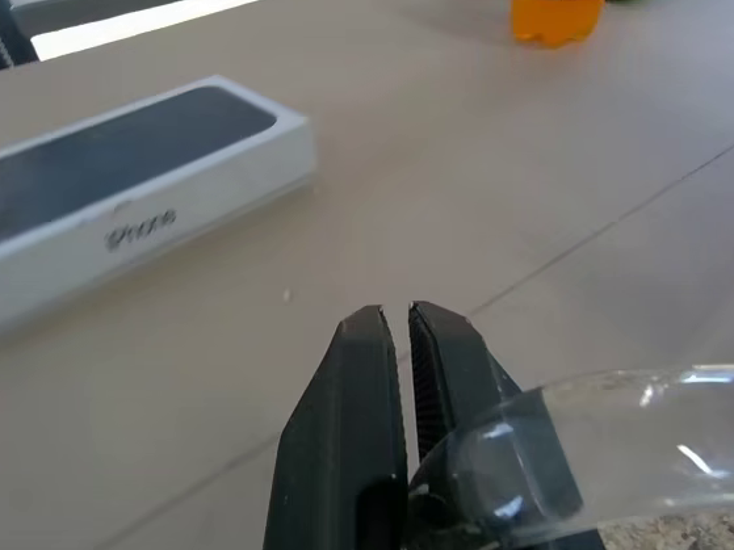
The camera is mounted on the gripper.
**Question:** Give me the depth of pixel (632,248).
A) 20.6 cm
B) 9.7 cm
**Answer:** A)

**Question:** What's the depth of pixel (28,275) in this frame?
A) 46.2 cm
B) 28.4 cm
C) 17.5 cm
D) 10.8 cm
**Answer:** C)

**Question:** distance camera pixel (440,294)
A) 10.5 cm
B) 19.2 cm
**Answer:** B)

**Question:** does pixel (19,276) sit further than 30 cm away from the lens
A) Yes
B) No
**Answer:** B)

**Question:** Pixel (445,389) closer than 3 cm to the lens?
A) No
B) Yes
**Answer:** A)

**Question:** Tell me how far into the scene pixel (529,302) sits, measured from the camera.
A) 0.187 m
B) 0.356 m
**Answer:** A)

